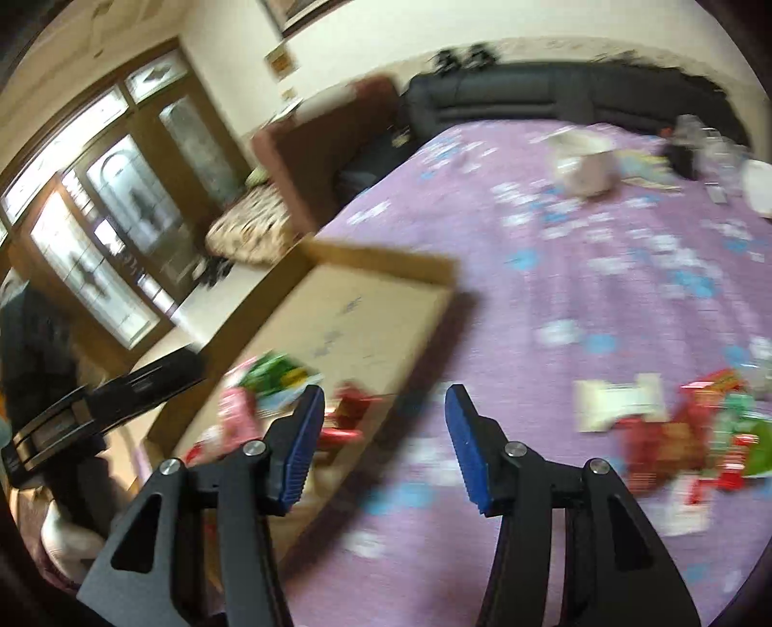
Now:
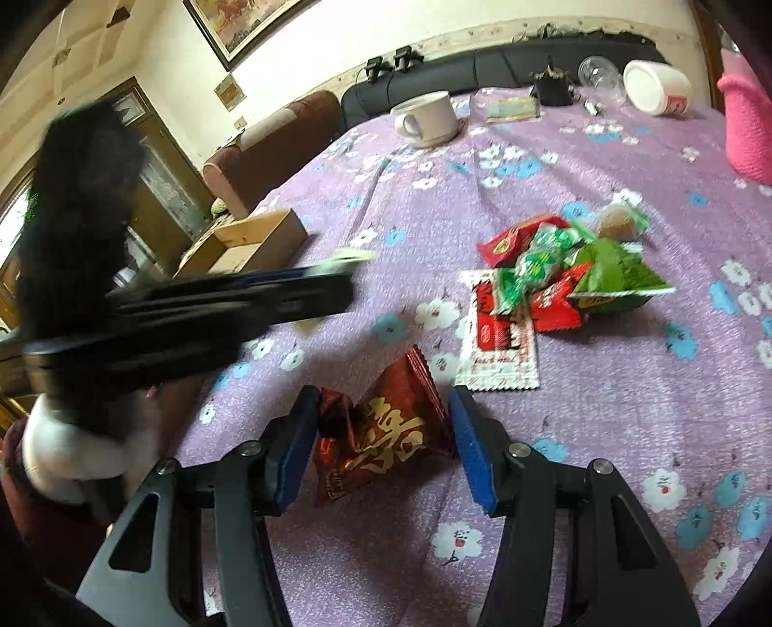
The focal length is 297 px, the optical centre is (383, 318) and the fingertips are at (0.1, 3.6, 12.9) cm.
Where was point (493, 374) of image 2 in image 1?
[684, 523]
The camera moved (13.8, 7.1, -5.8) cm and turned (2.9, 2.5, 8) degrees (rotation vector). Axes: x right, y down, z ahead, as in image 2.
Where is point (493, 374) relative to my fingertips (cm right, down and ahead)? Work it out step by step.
Match in image 1: (684, 523)
Lens distortion: too large to triangulate
Depth ≈ 12.6 cm
Right of the camera ≈ 5.0 cm
Down from the camera ≈ 2.5 cm
From the fingertips = (right, down, depth) - fingertips = (5.0, 2.5, 12.6) - (0.1, 3.6, 12.9) = (4.9, -1.1, -0.3) cm
Between the fingers? maybe
